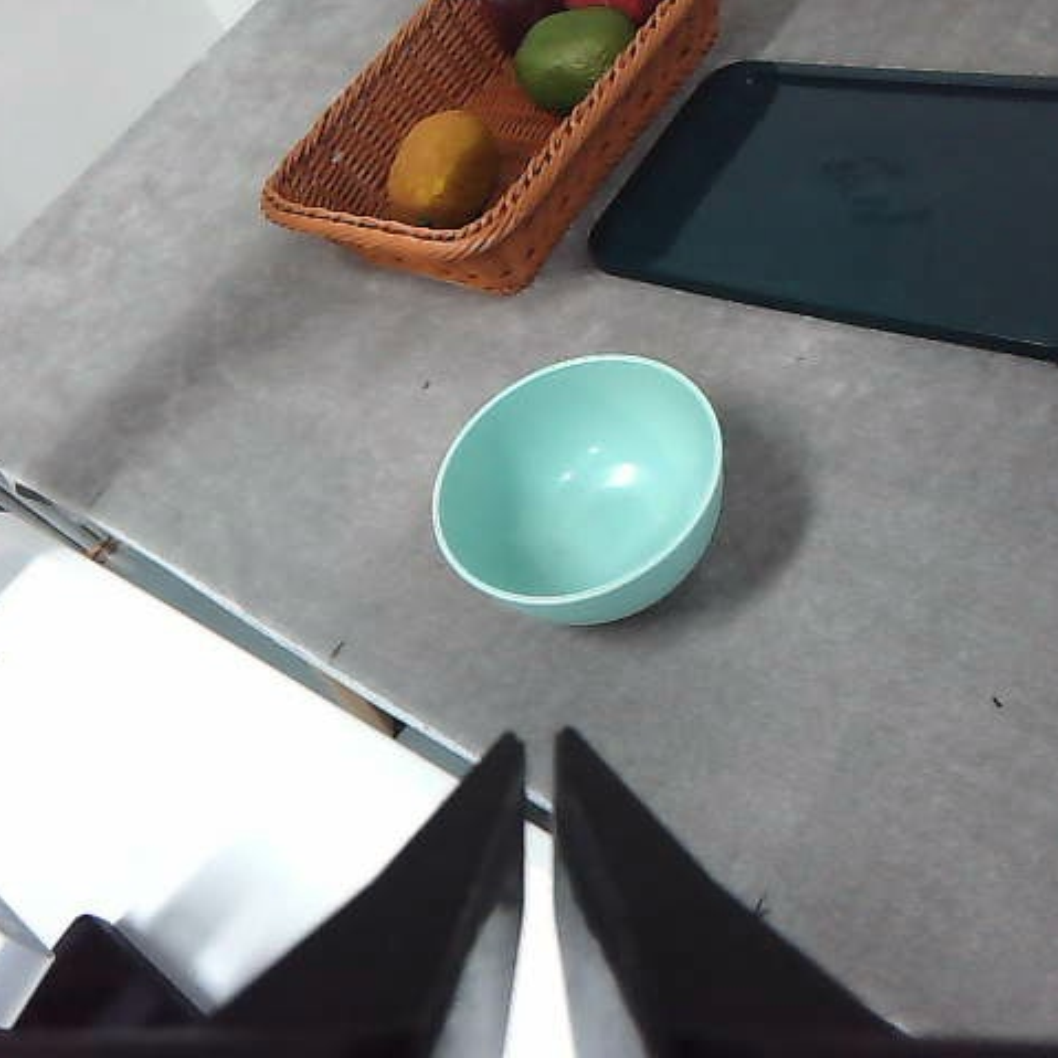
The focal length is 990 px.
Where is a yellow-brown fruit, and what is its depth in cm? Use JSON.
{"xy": [445, 164], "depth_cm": 54.7}
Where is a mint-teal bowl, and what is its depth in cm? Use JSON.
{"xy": [582, 491], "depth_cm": 45.6}
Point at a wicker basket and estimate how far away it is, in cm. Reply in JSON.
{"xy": [365, 184], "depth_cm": 62.6}
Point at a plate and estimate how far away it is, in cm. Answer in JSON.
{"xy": [915, 197], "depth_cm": 47.4}
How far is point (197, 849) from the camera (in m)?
0.42
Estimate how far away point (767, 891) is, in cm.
33.2
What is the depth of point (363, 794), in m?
0.41
